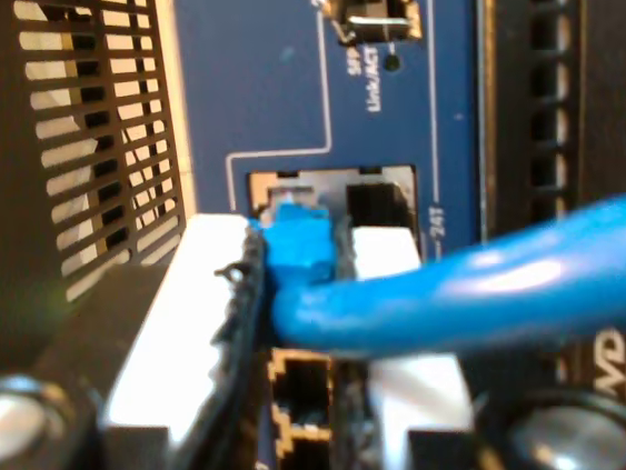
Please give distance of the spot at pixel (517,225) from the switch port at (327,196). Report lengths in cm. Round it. approximately 3 cm
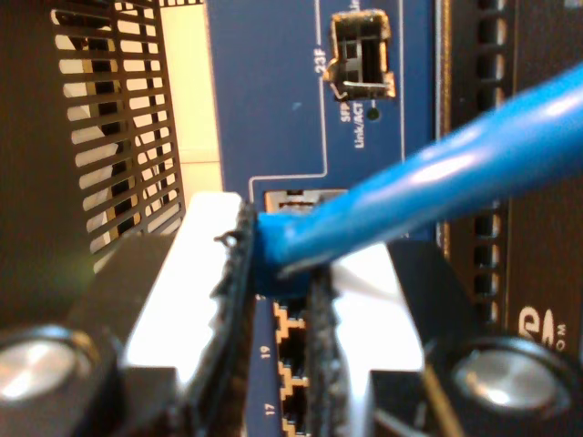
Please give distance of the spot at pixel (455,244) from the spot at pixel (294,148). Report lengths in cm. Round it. approximately 4 cm
